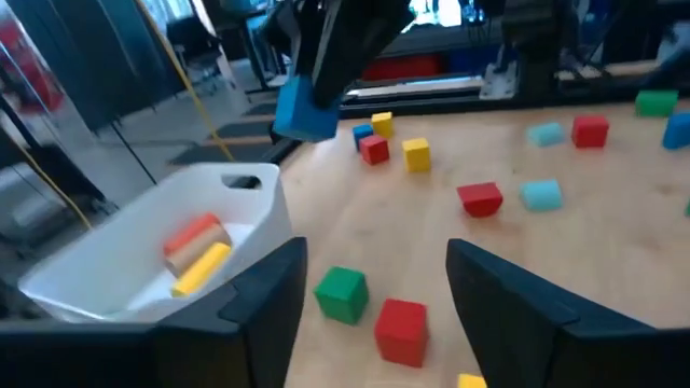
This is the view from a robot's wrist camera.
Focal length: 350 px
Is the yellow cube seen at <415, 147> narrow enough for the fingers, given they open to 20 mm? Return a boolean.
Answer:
False
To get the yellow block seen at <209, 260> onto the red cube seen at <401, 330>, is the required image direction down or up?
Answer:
Down.
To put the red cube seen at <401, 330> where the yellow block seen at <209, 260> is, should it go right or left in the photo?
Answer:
Left.
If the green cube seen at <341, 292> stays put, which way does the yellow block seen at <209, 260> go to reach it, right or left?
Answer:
Right.
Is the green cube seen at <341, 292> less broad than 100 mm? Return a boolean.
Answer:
True
